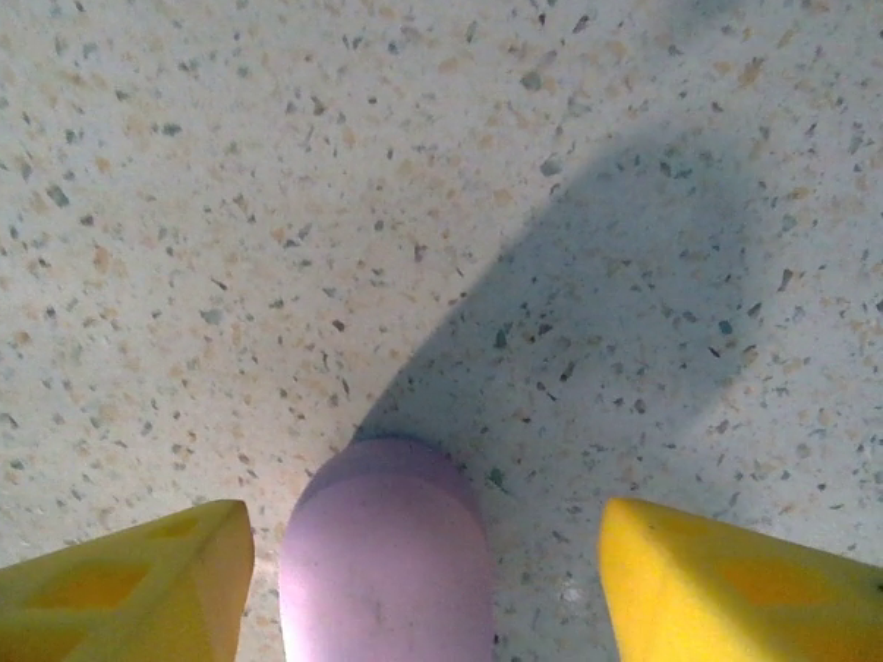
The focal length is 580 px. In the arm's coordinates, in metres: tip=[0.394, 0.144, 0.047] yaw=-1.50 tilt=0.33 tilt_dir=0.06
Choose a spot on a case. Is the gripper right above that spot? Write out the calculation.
Case: at (385, 560)
Going straight down, the gripper lands at: (424, 505)
Error right in the image ≈ -0.007 m
Error up in the image ≈ -0.008 m
Image right, in the arm's axes = (cos(yaw), sin(yaw)) = (cos(-1.50), sin(-1.50)) = (0.071, -0.997)
Image up, in the arm's axes = (-sin(yaw), cos(yaw)) = (0.997, 0.071)
Move = error right × image right + error up × image up = -0.007 × (0.071, -0.997) + (-0.008) × (0.997, 0.071) = (-0.008, 0.006) m
Goal = tip + move = (0.394, 0.144) + (-0.008, 0.006) = (0.386, 0.150) m
Length of the move = √((-0.008)² + 0.006²) = 0.010 m
Lined up (within 0.02 m)? 0.010 < 0.02, so yes
